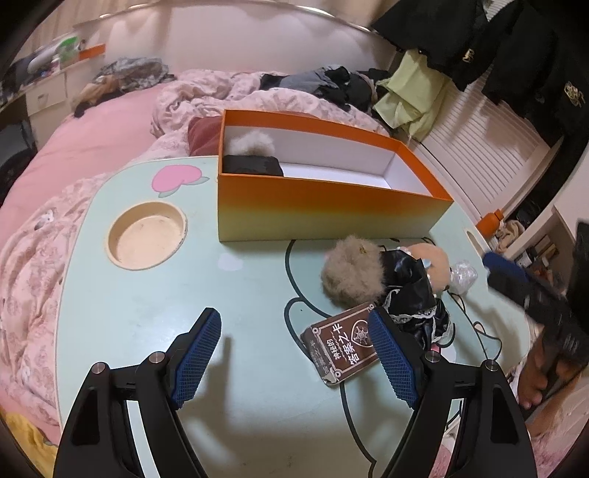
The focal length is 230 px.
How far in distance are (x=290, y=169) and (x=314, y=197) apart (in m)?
0.12

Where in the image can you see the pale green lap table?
(147, 313)

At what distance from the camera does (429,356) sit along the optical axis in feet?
0.23

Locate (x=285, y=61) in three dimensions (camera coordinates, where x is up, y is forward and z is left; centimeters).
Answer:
(108.0, 96.7, 4.6)

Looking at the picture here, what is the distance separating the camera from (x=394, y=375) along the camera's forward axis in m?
0.08

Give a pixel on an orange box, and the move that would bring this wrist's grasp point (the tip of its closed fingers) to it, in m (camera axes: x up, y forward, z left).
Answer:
[331,199], offset (0.072, 0.030, -0.028)

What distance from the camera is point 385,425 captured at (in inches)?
4.51

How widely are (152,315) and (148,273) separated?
3.5 centimetres

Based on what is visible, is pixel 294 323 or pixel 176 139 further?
pixel 176 139

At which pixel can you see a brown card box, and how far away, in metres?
(342, 346), 0.126 metres

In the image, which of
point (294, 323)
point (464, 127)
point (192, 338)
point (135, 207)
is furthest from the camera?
point (464, 127)

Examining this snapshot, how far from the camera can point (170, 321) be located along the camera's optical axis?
129 mm

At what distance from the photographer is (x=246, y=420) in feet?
0.34

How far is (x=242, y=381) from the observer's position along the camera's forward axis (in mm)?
119

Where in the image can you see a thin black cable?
[475,327]

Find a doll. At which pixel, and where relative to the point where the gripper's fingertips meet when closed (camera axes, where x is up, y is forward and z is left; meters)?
[368, 272], offset (0.019, 0.028, -0.055)

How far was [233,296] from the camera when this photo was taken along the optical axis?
0.504ft

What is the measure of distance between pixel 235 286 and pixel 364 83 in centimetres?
127.0

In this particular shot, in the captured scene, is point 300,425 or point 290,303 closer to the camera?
point 300,425

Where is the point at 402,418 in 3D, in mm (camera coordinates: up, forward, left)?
(-124, 119, -80)

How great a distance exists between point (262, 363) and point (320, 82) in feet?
3.66

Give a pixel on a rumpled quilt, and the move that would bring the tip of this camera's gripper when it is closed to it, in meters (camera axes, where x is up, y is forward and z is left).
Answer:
(206, 96), offset (0.555, 0.463, 0.293)

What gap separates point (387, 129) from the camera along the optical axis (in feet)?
3.28
